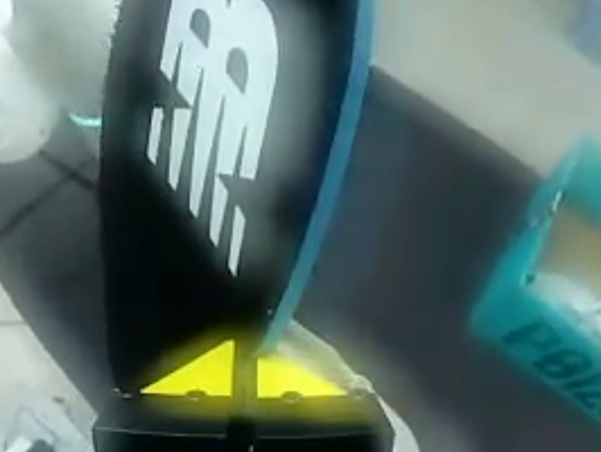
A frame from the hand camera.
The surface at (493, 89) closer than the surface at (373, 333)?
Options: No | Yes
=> No
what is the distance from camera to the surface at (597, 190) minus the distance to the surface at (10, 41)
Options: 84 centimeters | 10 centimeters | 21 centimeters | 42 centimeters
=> 42 centimeters
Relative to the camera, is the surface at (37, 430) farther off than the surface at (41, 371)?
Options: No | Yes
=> No
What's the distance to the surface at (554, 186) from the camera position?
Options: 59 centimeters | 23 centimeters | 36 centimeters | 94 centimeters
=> 59 centimeters
